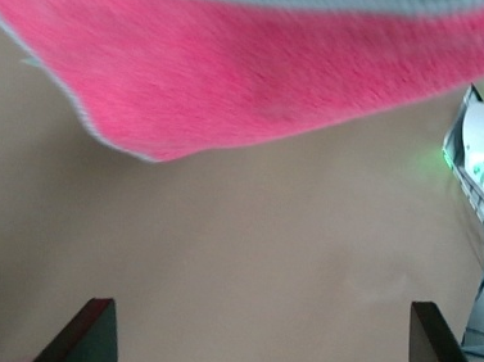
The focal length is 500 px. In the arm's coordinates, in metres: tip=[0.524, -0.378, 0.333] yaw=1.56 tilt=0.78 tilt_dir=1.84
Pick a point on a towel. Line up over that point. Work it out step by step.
Towel: pixel (173, 67)
Spot straight below the gripper: (3, 235)
Error right in the image ≈ 0.021 m
Error up in the image ≈ 0.102 m
Image right, in the arm's axes = (cos(yaw), sin(yaw)) = (cos(1.56), sin(1.56)) = (0.011, 1.000)
Image up, in the arm's axes = (-sin(yaw), cos(yaw)) = (-1.000, 0.011)
Move = error right × image right + error up × image up = 0.021 × (0.011, 1.000) + 0.102 × (-1.000, 0.011) = (-0.102, 0.022) m
Target = tip + move = (0.524, -0.378) + (-0.102, 0.022) = (0.422, -0.356) m
Length of the move = √((-0.102)² + 0.022²) = 0.104 m
Lined up already (within 0.02 m)? 0.104 ≥ 0.02, so no
